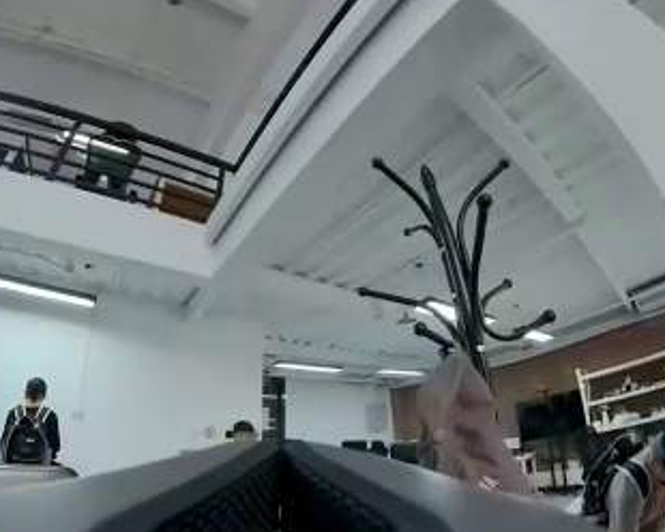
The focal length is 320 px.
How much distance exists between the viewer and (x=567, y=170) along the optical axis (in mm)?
1841

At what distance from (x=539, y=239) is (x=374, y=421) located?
3460mm

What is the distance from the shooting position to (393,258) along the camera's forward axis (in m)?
2.711

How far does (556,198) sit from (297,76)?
195.1 cm

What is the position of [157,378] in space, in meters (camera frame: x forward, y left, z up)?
(2.802, 1.715, -1.122)

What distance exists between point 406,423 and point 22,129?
5739mm

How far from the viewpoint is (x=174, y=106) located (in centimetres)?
417.5

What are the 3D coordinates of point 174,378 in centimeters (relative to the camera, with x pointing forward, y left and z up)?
(289.8, 157.1, -114.1)

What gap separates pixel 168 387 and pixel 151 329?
623 mm

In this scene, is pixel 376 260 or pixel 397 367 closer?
pixel 376 260

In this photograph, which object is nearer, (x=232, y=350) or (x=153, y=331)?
(x=153, y=331)

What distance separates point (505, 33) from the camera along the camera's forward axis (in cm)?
94.5

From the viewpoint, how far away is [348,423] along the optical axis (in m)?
4.347

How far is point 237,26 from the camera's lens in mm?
3409

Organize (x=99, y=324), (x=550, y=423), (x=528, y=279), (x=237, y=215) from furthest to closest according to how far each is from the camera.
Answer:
(x=550, y=423) > (x=528, y=279) > (x=99, y=324) > (x=237, y=215)

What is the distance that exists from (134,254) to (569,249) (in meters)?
3.538

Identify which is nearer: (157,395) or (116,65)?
(157,395)

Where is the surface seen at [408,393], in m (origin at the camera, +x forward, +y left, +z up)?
(4.484, -1.129, -1.823)

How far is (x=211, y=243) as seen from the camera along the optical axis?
237.8 centimetres

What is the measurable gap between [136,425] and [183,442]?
500mm

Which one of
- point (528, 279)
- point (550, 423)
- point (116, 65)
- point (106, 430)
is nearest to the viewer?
point (106, 430)

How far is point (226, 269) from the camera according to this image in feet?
7.358

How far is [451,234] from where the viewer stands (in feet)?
2.046
